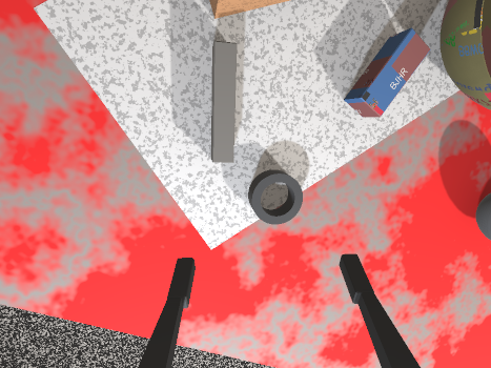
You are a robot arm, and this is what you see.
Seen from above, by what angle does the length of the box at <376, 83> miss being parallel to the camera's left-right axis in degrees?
54
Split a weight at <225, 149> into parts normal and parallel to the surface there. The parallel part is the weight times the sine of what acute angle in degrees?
0
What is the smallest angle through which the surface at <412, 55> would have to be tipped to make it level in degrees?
0
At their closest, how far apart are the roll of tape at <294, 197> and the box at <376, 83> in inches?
3
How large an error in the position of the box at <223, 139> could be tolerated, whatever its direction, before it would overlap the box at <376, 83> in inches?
4
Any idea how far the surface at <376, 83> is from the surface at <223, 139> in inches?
5
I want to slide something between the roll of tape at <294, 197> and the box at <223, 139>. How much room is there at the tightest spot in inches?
1
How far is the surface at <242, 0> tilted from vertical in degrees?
0
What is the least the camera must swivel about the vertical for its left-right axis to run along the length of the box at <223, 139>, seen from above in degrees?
88
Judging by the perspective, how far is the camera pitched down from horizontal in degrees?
73
